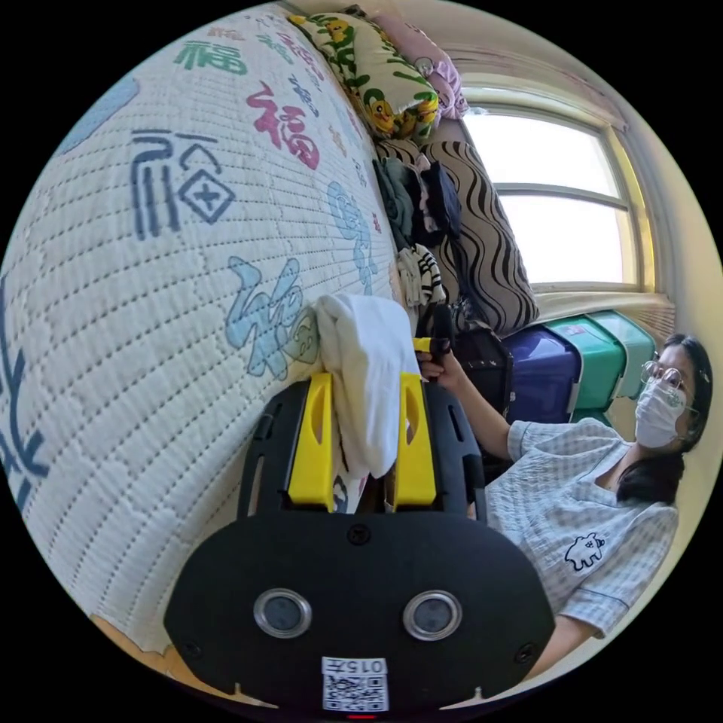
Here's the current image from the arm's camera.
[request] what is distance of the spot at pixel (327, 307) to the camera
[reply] 14.5 centimetres.
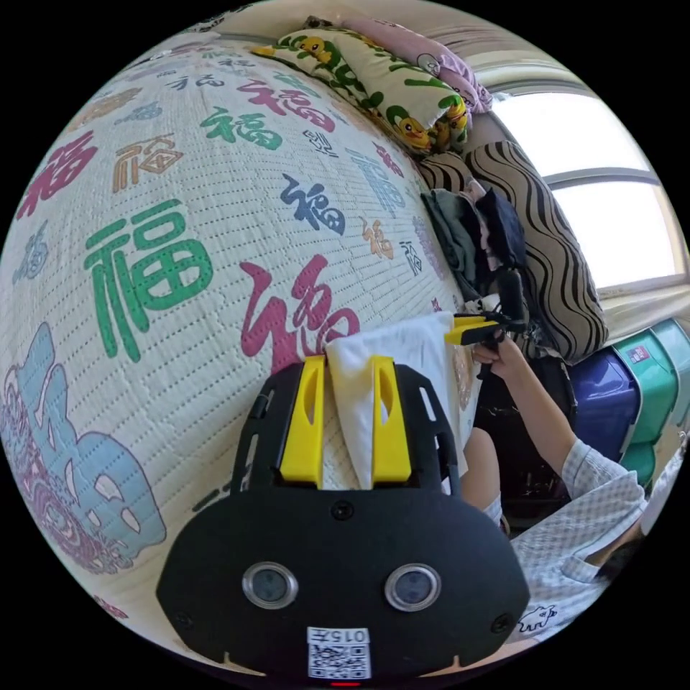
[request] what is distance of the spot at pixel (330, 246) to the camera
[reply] 18.1 centimetres.
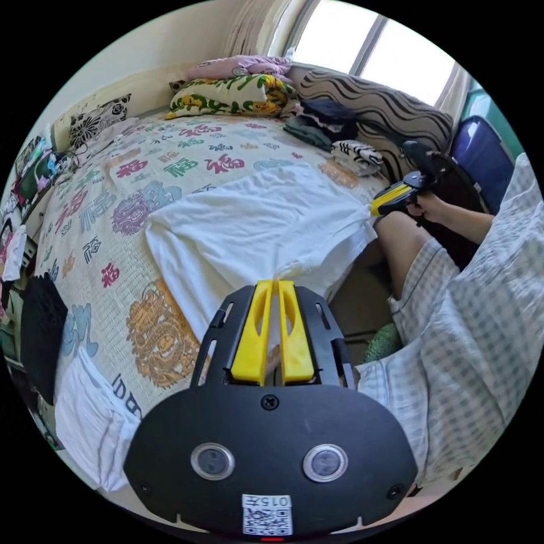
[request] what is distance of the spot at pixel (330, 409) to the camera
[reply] 4.2 centimetres.
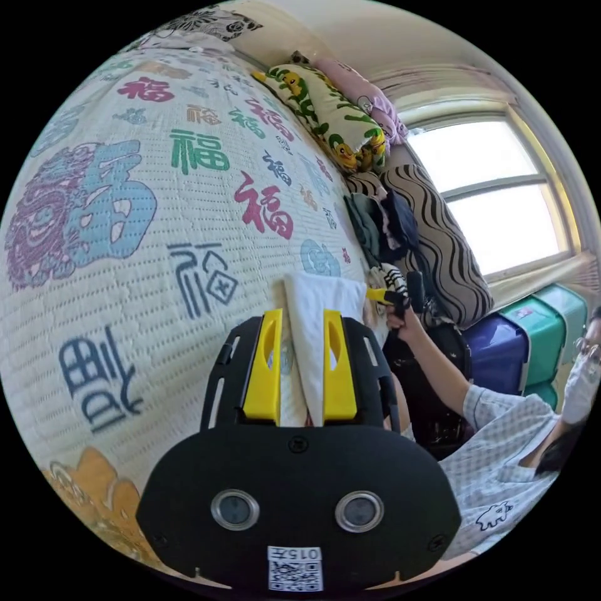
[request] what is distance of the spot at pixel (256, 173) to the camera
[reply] 22.3 centimetres.
